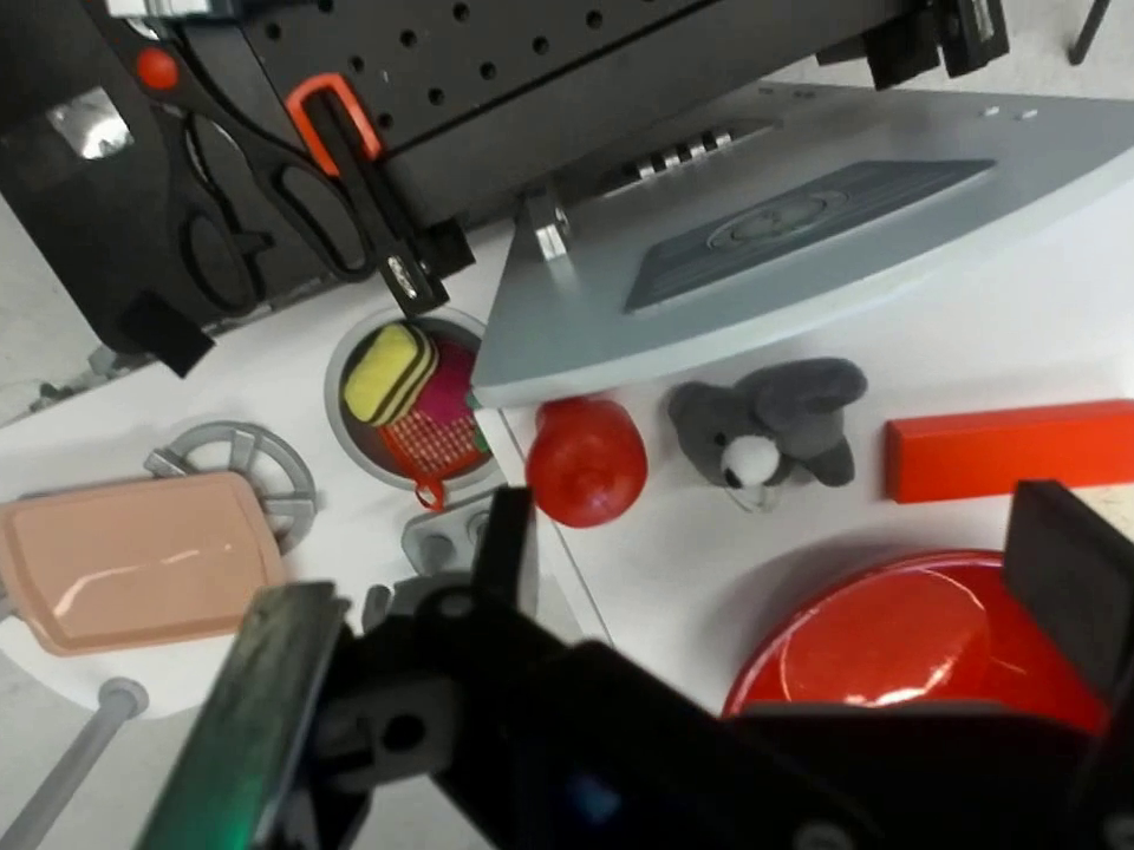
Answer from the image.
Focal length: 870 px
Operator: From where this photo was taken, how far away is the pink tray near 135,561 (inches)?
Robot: 28.8 in.
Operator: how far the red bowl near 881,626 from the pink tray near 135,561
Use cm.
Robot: 64.0 cm.
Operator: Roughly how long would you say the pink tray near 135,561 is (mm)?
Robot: 232 mm.
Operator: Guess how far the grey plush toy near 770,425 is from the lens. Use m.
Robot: 0.279 m.
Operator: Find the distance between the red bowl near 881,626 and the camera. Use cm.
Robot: 35.0 cm.
